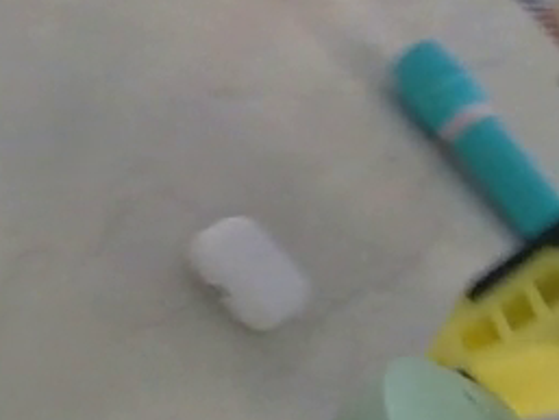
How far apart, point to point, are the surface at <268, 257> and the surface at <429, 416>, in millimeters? 224
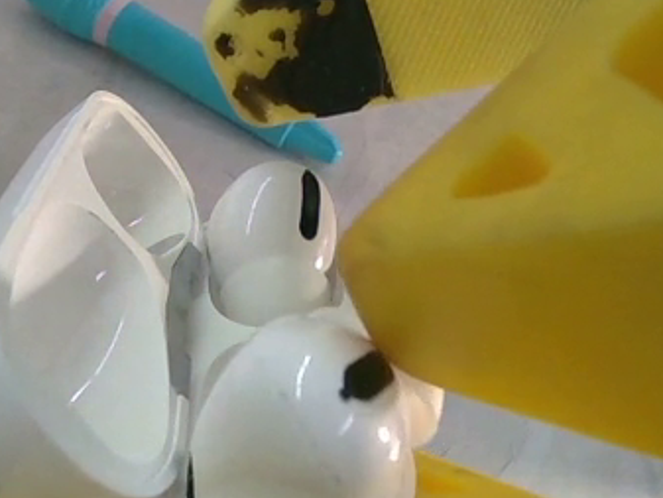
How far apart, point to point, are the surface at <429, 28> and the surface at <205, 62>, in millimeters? 405
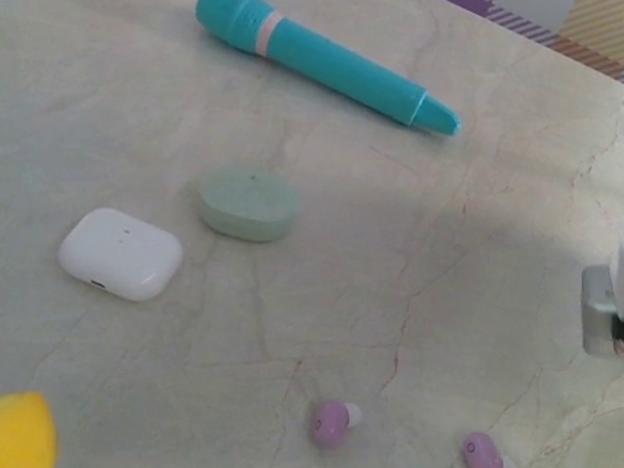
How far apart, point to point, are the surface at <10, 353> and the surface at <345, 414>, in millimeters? 163
